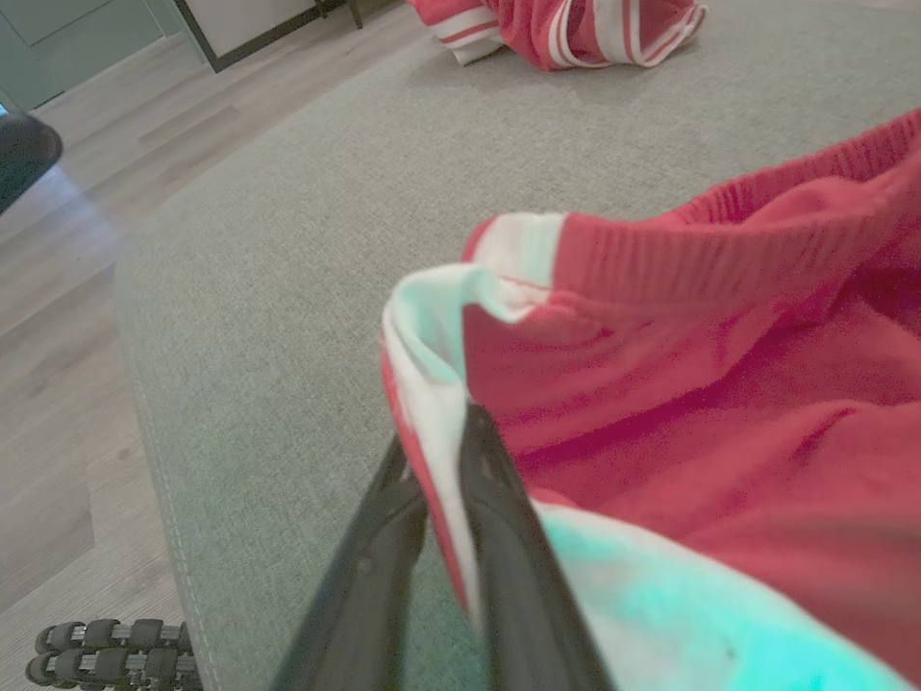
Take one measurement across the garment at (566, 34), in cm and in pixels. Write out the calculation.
Real span ≈ 15.6 cm
Endpoints: (435, 34), (694, 34)
Span in the image = 694 - 435 = 259 px
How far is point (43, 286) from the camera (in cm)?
112.8
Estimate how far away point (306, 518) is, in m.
0.168
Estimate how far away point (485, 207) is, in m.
0.216
